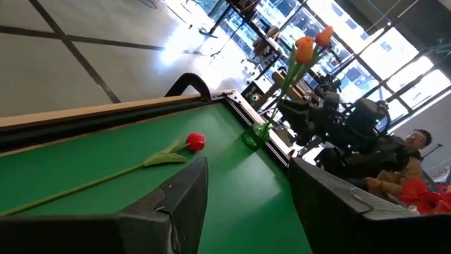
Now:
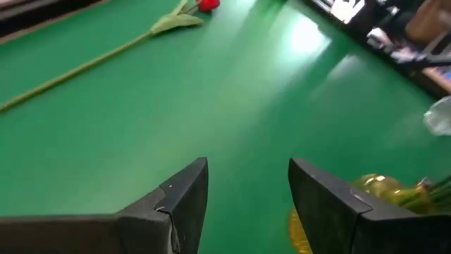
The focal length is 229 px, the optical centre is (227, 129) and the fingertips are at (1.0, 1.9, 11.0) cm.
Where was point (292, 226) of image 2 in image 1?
out of view
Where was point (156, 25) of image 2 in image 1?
[150, 159]
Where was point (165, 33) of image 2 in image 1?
[155, 166]
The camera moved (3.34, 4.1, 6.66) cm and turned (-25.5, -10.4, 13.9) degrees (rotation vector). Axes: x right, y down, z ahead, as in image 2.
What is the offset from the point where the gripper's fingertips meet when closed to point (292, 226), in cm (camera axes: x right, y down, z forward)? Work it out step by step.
Same point in image 1: out of view, so can't triangulate
Depth by eye ≈ 23.3 cm
Right of the camera ≈ 6.7 cm
Down from the camera ≈ 10.0 cm
Offset = (right, down, depth) - fingertips = (6.7, 10.0, 23.3) - (1.0, 1.9, 11.0) = (5.7, 8.1, 12.3) cm
Is that point where the fingertips would close? no
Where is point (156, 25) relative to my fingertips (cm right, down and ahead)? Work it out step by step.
Same point in image 1: (150, 159)
Lens distortion: small
With the camera's turn undone = (150, 159) rotated by (25.5, 10.4, -13.9) degrees = (190, 69)
Parallax in y = 69 - 25 = 44 px
Pixels from centre = 69 - 129 = -60 px
Depth = (focal length × move down - pixels from centre × move ahead) / parallax = (229 × 4.1 - (-60) × 6.66) / 44 = (938.9 - (-399.6)) / 44 = 1338.5 / 44 = 30.4 cm
Right of the camera ≈ -9.6 cm
Down from the camera ≈ -14.0 cm
Offset = (right, down, depth) - fingertips = (-9.6, -14.0, 30.4) - (1.0, 1.9, 11.0) = (-10.6, -15.9, 19.4) cm
Is that point where the fingertips would close? no
